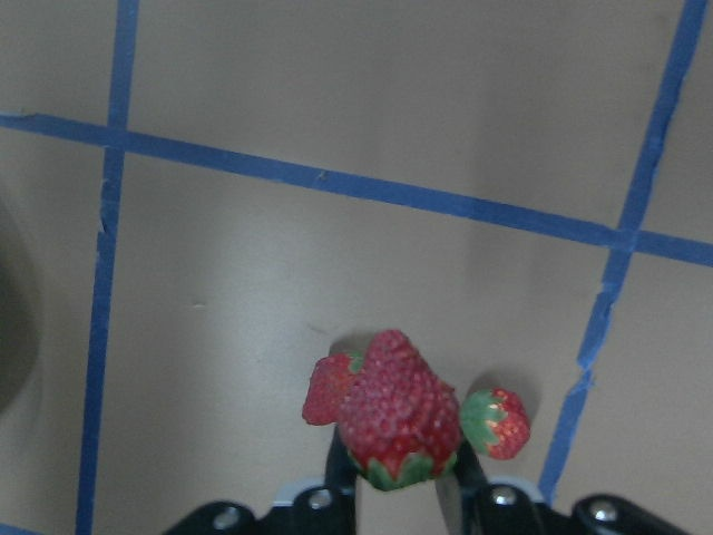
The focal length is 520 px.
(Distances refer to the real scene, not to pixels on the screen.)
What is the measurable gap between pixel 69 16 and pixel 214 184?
0.099 m

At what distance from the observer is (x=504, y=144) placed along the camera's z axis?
224mm

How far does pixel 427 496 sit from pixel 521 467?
1.95 inches

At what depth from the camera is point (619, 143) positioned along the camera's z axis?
22.0cm

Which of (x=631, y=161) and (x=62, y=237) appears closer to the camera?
(x=631, y=161)

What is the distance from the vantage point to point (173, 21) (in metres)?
0.228

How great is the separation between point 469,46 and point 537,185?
0.217 ft

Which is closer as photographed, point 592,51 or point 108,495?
point 592,51

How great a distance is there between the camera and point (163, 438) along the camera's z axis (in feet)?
0.893

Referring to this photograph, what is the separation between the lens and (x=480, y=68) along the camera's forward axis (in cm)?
21.9

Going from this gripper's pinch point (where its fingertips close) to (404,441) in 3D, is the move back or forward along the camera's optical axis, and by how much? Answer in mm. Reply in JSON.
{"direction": "back", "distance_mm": 45}

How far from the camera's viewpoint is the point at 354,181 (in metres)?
0.234

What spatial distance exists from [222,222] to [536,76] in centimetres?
15.4

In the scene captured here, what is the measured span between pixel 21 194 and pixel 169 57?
0.333 feet

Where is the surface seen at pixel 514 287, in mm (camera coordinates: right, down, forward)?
(71, 8, 236)

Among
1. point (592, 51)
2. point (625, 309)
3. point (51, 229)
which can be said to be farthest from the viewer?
point (51, 229)

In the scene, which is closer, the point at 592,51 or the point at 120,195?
the point at 592,51

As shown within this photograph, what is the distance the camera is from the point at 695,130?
0.708ft

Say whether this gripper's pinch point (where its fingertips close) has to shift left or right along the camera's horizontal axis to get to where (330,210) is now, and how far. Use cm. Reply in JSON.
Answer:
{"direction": "left", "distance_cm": 2.5}

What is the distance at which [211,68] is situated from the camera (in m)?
0.231

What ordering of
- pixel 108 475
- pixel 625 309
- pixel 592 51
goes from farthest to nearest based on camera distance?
pixel 108 475
pixel 625 309
pixel 592 51

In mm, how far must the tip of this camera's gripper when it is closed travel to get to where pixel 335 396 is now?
69

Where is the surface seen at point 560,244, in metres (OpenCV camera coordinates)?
(0.090, -0.011, 0.230)

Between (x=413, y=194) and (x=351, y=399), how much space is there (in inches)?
4.97

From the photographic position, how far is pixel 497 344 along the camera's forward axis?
0.243m

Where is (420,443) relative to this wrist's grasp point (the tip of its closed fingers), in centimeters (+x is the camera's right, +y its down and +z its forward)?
(0.2, -1.9, -4.4)

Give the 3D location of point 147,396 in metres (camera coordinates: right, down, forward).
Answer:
(-0.109, 0.066, 0.268)
